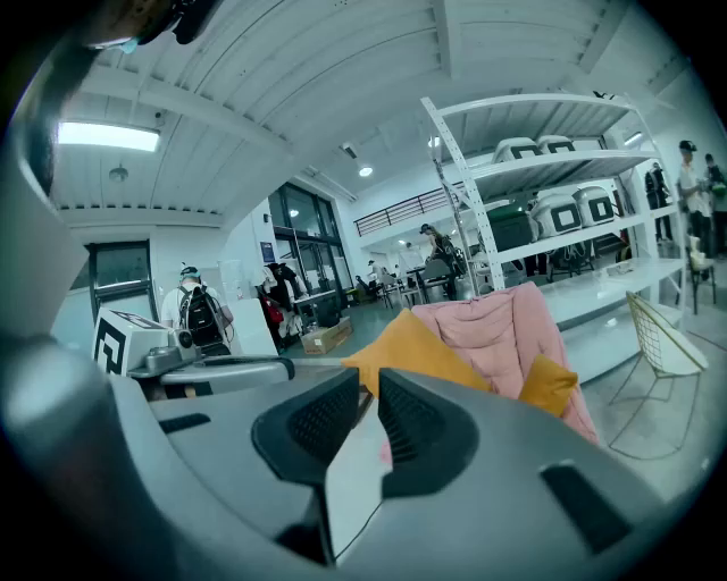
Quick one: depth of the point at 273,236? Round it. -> 132 in.
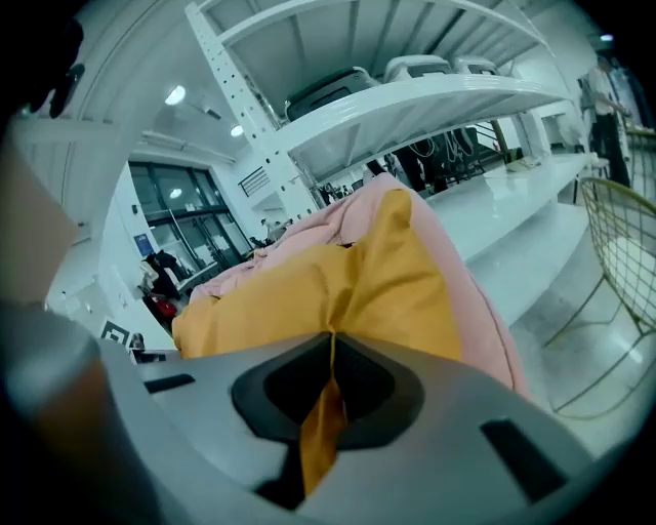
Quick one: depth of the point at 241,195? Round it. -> 200 in.
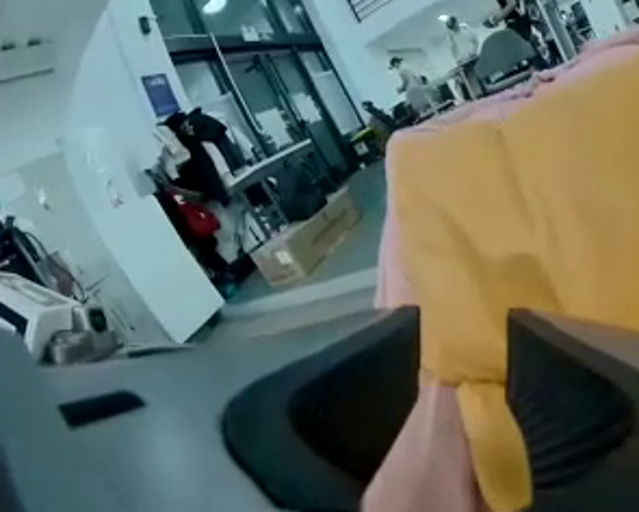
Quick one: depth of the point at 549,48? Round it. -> 75 in.
